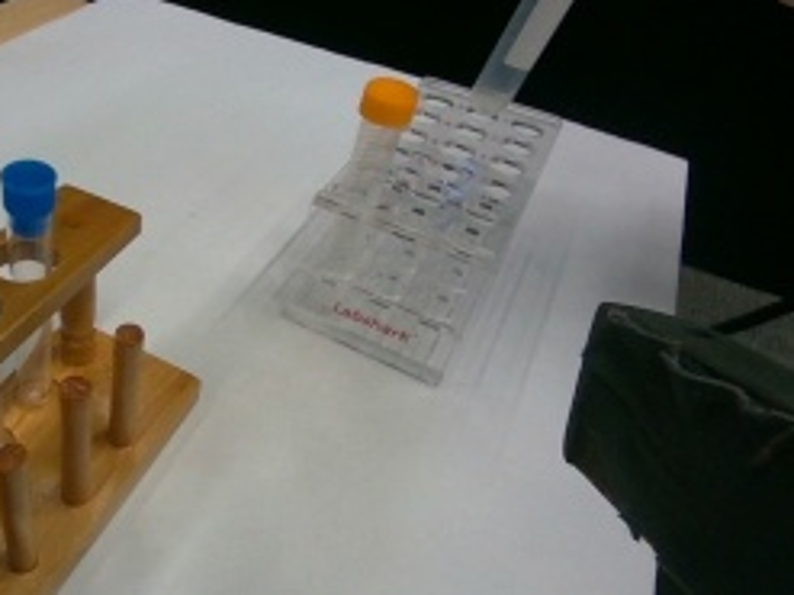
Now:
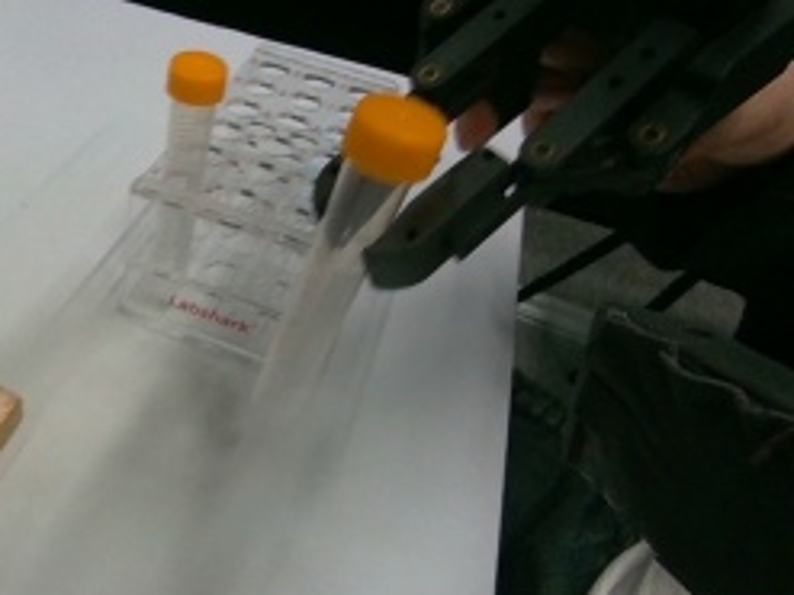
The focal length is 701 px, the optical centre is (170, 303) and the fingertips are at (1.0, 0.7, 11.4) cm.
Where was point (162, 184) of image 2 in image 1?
[342, 197]
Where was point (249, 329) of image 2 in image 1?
[408, 338]
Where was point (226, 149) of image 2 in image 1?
[396, 171]
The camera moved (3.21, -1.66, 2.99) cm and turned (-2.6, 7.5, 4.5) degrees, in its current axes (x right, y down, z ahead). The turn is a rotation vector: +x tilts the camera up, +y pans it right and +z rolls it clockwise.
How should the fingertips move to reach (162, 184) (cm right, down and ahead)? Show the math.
In image 1: (342, 197)
Lens distortion: small
Corrected for the turn = (342, 197) rotated by (2.6, -7.5, -4.5) degrees = (238, 157)
Disparity in x = 238 − 162 = 76 px
Pixels from centre = 238 − 170 = 68 px
Depth = (focal length × move right − pixels from centre × move ahead) ÷ disparity = (701 × 3.21 − 68 × 2.99) ÷ 76 = (2250.21 − 203.32) ÷ 76 = 2046.89 ÷ 76 = 26.9 cm
Right of the camera = (x − centre x) × depth ÷ focal length = (162 − 170) × 26.9 ÷ 701 = -0.3 cm
Down from the camera = (y − centre y) × depth ÷ focal length = (184 − 303) × 26.9 ÷ 701 = -4.6 cm
From the fingertips = (right, down, depth) − fingertips = (-0.3, -4.6, 26.9) − (1.0, 0.7, 11.4) = (-1.3, -5.3, 15.5) cm
Would the fingertips close on that exact spot? no
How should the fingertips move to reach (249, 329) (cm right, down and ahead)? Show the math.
In image 1: (408, 338)
Lens distortion: small
Corrected for the turn = (408, 338) rotated by (2.6, -7.5, -4.5) degrees = (310, 291)
Disparity in x = 310 − 249 = 61 px
Pixels from centre = 310 − 170 = 140 px
Depth = (focal length × move right − pixels from centre × move ahead) ÷ disparity = (701 × 3.21 − 140 × 2.99) ÷ 61 = (2250.21 − 418.6) ÷ 61 = 1831.61 ÷ 61 = 30.0 cm
Right of the camera = (x − centre x) × depth ÷ focal length = (249 − 170) × 30.0 ÷ 701 = 3.4 cm
Down from the camera = (y − centre y) × depth ÷ focal length = (329 − 303) × 30.0 ÷ 701 = 1.1 cm
From the fingertips = (right, down, depth) − fingertips = (3.4, 1.1, 30.0) − (1.0, 0.7, 11.4) = (2.4, 0.4, 18.6) cm
Would the fingertips close on that exact spot? no
